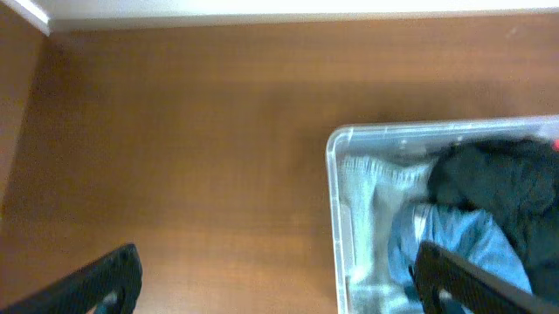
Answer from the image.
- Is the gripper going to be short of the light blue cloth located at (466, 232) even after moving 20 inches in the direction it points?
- No.
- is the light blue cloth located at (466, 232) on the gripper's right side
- Yes.
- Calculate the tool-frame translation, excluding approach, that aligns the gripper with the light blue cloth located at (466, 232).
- The sideways and vertical offset from the gripper's axis to the light blue cloth located at (466, 232) is 8.3 inches to the right and 5.7 inches down.
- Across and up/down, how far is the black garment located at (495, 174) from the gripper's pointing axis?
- The sideways and vertical offset from the gripper's axis to the black garment located at (495, 174) is 9.6 inches to the right and 3.3 inches down.
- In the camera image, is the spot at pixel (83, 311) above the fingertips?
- No.
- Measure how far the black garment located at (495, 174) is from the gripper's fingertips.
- The fingertips are 13.0 inches from the black garment located at (495, 174).
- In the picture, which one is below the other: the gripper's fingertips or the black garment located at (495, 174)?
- In the picture, the gripper's fingertips are below the black garment located at (495, 174).
